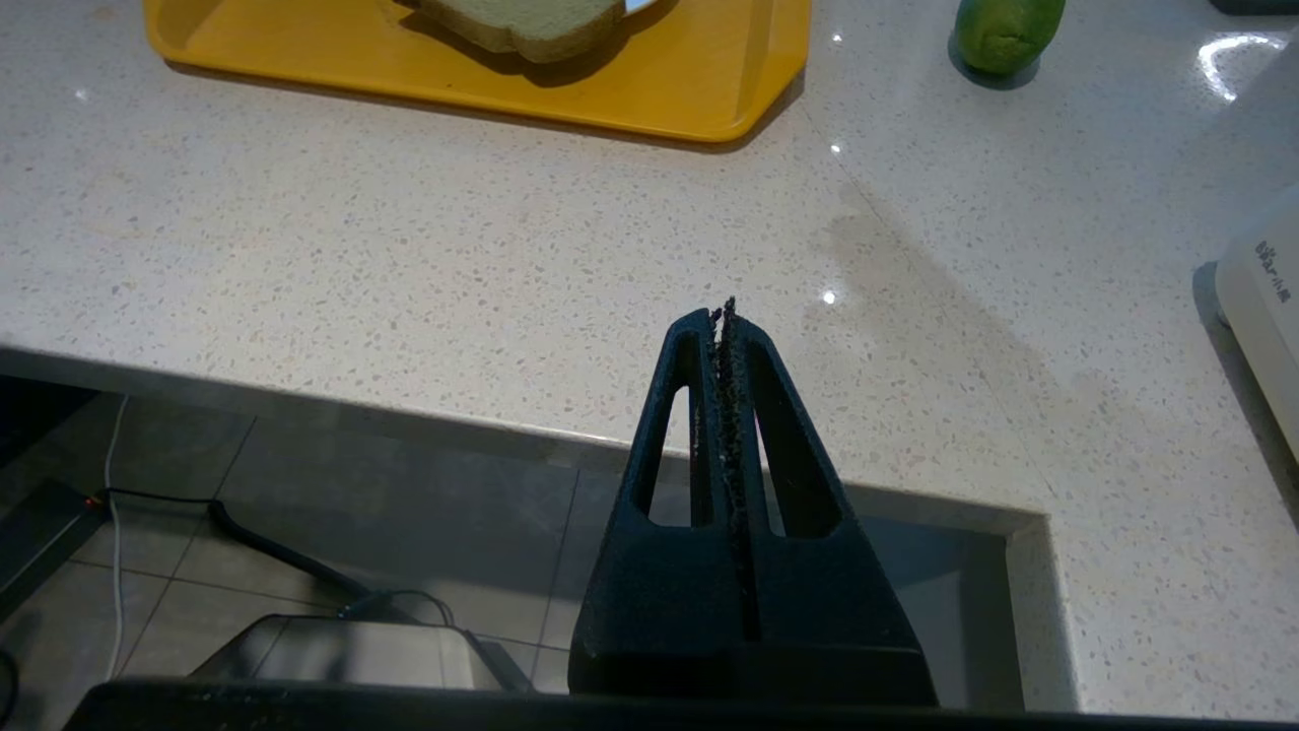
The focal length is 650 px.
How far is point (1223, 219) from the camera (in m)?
0.385
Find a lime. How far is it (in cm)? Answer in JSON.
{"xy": [1005, 30], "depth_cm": 41.1}
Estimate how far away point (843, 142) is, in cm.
40.3
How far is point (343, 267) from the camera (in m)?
0.327
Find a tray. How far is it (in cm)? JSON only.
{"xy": [651, 91], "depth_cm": 40.5}
